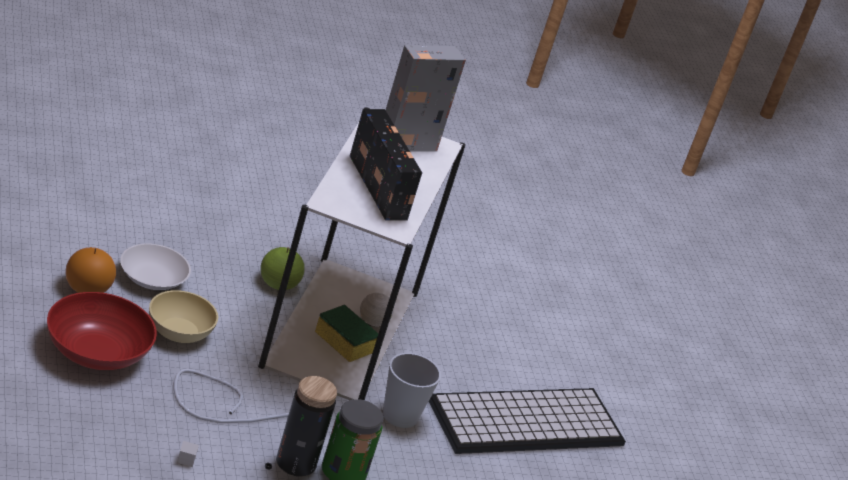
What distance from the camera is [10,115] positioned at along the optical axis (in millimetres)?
3489

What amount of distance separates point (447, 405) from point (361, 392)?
0.471 ft

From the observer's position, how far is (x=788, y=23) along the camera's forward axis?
4.658 meters

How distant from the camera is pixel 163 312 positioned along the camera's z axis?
3124mm

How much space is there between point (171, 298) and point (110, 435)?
0.326 meters

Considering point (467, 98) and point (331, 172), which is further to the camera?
point (467, 98)

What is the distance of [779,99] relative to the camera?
165.76 inches

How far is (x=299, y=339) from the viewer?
3169mm

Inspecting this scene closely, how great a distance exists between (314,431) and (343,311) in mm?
378

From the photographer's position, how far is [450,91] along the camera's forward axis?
10.123 feet

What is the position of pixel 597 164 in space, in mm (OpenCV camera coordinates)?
(341, -149, 3884)

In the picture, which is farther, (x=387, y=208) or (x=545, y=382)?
(x=545, y=382)

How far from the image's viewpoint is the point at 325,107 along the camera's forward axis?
379.2cm

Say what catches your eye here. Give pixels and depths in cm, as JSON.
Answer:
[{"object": "keyboard", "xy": [525, 420], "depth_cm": 313.6}]

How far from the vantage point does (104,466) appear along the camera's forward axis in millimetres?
2819

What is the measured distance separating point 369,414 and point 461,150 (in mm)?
527

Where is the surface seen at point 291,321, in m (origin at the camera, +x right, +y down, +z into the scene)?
(-0.215, 0.132, 3.203)

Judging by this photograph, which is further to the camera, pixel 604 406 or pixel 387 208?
pixel 604 406
